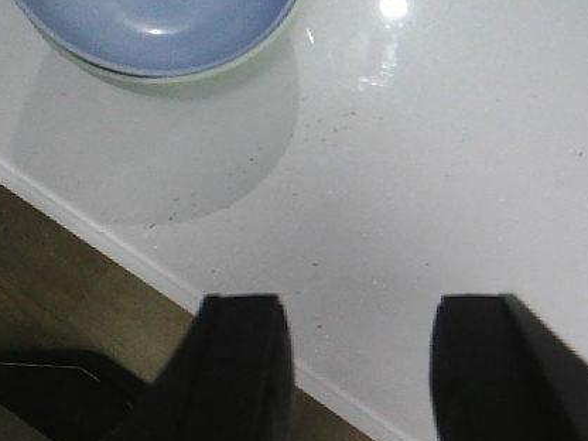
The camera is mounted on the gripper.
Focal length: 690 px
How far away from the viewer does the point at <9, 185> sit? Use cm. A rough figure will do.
36 centimetres
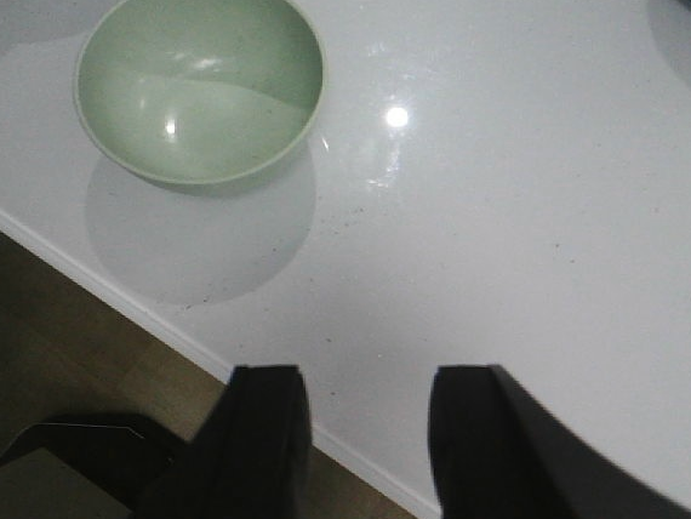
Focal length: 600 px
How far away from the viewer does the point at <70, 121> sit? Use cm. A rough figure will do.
38 centimetres
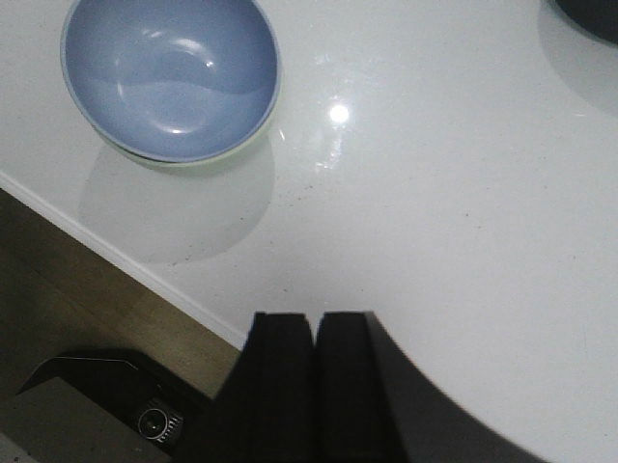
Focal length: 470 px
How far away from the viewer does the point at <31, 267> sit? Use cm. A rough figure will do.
107 centimetres
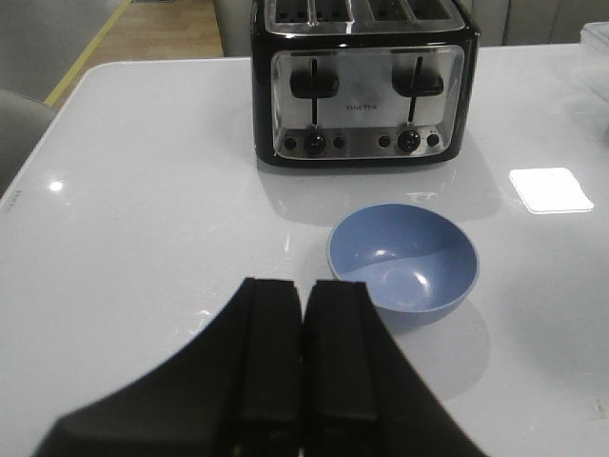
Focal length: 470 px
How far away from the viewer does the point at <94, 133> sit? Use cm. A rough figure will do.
69 centimetres
